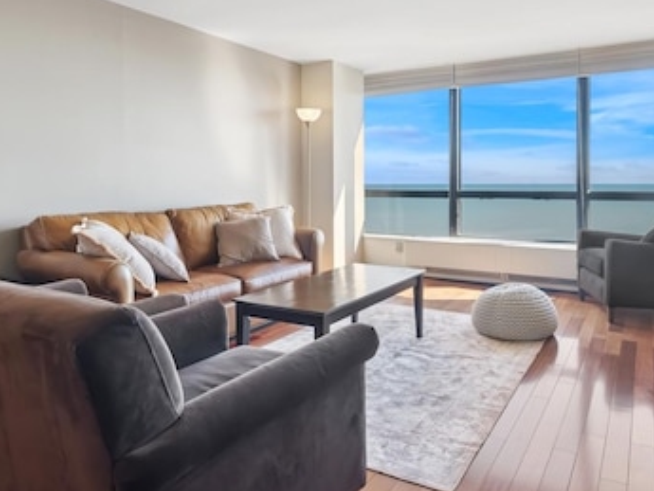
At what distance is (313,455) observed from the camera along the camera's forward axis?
144 centimetres

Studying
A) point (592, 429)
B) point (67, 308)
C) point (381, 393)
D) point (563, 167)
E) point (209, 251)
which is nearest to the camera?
point (67, 308)

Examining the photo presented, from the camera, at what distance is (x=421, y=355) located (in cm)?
308

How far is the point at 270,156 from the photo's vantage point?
16.6 feet

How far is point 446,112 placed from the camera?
5282 mm

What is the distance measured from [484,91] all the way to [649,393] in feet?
12.1

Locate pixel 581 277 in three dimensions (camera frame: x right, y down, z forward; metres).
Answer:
(2.17, 0.26, 4.00)

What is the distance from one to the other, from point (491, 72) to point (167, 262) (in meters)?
3.62

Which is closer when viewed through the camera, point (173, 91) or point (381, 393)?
point (381, 393)

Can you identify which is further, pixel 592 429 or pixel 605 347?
pixel 605 347

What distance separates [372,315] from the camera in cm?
393

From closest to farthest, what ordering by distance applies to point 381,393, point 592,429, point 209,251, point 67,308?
point 67,308 < point 592,429 < point 381,393 < point 209,251

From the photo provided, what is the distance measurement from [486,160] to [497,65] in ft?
3.41

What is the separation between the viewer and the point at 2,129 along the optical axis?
10.4ft

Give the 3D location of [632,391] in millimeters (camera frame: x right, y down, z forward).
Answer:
(1583, 742, 2463)

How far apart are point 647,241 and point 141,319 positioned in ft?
11.8

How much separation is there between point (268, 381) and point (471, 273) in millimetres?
4221

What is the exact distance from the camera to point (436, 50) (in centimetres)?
454

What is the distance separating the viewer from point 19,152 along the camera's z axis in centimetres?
325

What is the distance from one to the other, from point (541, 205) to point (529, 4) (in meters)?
2.30

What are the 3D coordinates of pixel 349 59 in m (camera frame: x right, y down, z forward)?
(0.27, -1.99, 5.04)

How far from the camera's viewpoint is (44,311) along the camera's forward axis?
1057mm

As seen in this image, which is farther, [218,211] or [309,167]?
[309,167]
